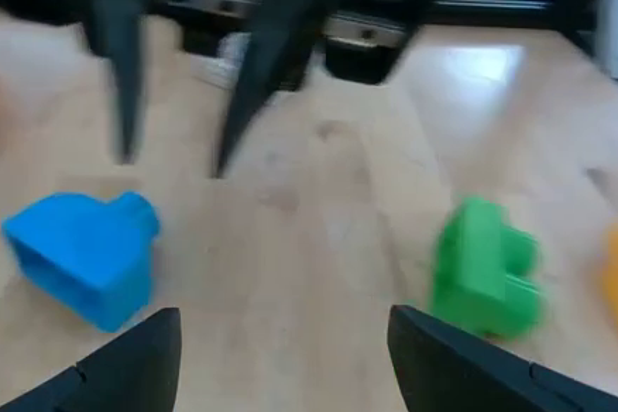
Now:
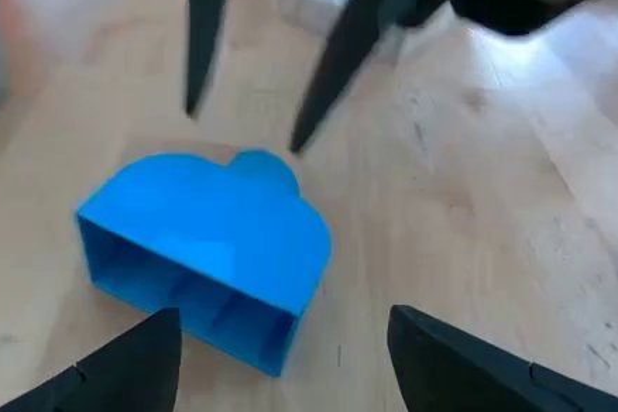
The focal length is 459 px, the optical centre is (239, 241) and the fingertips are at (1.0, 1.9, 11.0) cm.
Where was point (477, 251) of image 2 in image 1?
[290, 240]
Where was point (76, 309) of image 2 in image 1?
[14, 288]
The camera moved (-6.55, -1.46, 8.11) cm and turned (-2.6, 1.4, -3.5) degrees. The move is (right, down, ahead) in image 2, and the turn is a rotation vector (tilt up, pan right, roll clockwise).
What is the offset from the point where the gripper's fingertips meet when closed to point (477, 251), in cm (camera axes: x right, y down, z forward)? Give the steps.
Match in image 1: (290, 240)
Lens distortion: small
Without the rotation = (290, 240) rotated by (2.6, -1.4, 3.5) degrees = (279, 222)
Shift in x = 279 - 477 = -198 px
Pixels from centre = 279 - 239 = 40 px
Depth = (focal length × move right - pixels from centre × move ahead) / shift = (459 × (-6.55) - 40 × 8.11) / (-198) = (-3006.45 - 324.4) / (-198) = -3330.85 / (-198) = 16.8 cm
Right of the camera = (x - centre x) × depth / focal length = (477 - 239) × 16.8 / 459 = 8.7 cm
Down from the camera = (y - centre y) × depth / focal length = (251 - 241) × 16.8 / 459 = 0.4 cm
From the fingertips = (right, down, depth) - fingertips = (8.7, 0.4, 16.8) - (1.0, 1.9, 11.0) = (7.7, -1.5, 5.8) cm
If I closed now, would that point be between the fingertips? no
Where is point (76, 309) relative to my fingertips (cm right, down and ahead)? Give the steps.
Match in image 1: (14, 288)
Lens distortion: small
Without the rotation = (14, 288) rotated by (2.6, -1.4, 3.5) degrees = (-1, 253)
Shift in x = -1 - 76 = -77 px
Pixels from centre = -1 - 239 = -240 px
Depth = (focal length × move right - pixels from centre × move ahead) / shift = (459 × (-6.55) - (-240) × 8.11) / (-77) = (-3006.45 - (-1946.4)) / (-77) = -1060.05 / (-77) = 13.8 cm
Right of the camera = (x - centre x) × depth / focal length = (76 - 239) × 13.8 / 459 = -4.9 cm
Down from the camera = (y - centre y) × depth / focal length = (309 - 241) × 13.8 / 459 = 2.0 cm
From the fingertips = (right, down, depth) - fingertips = (-4.9, 2.0, 13.8) - (1.0, 1.9, 11.0) = (-5.9, 0.1, 2.8) cm
If I closed now, would that point be between the fingertips? no
